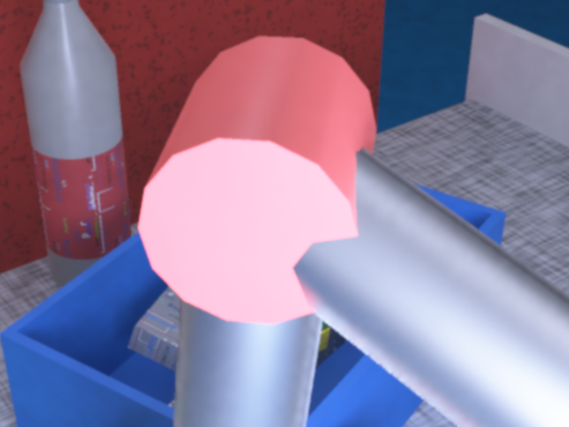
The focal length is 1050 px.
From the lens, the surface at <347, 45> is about 153 centimeters away.
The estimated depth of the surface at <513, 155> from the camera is 129 centimeters.
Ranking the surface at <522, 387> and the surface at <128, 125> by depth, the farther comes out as the surface at <128, 125>.
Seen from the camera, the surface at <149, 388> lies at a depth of 93 centimeters.
